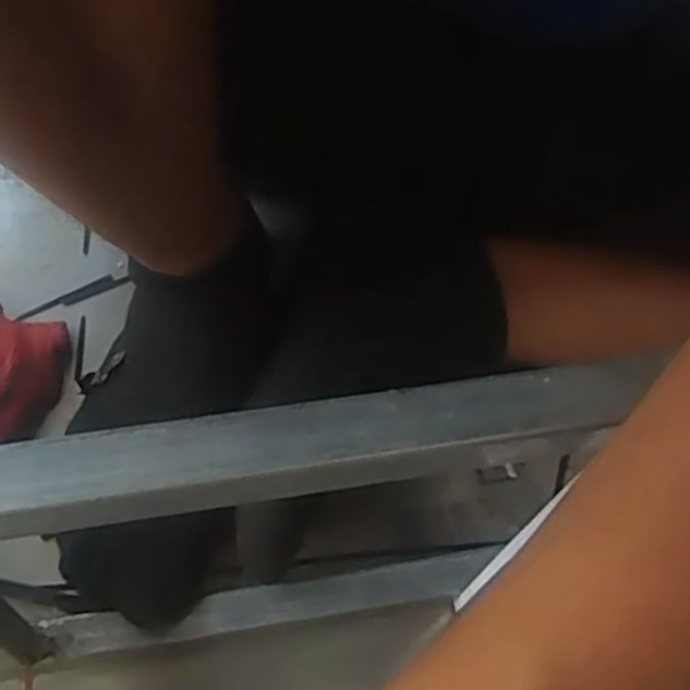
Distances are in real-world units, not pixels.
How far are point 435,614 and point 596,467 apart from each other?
0.753ft

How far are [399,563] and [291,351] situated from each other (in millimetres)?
118

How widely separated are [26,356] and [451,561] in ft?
0.822

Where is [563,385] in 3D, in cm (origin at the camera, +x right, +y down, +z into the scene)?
(5.9, 1.2, 22.7)

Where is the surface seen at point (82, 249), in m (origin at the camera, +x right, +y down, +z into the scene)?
(-0.168, -0.060, 0.482)

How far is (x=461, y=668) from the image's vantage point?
0.157m

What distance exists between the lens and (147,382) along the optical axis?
1.289 feet

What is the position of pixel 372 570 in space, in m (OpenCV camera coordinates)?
(0.011, 0.111, 0.383)

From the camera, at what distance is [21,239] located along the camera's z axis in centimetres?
47.8

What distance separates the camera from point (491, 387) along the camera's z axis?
0.735ft

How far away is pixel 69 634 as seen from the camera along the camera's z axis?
34.1cm

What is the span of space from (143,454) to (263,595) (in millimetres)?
187

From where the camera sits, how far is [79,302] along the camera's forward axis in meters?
0.463

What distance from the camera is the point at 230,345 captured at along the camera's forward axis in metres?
0.396

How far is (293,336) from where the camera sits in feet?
1.342

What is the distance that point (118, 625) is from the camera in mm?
346
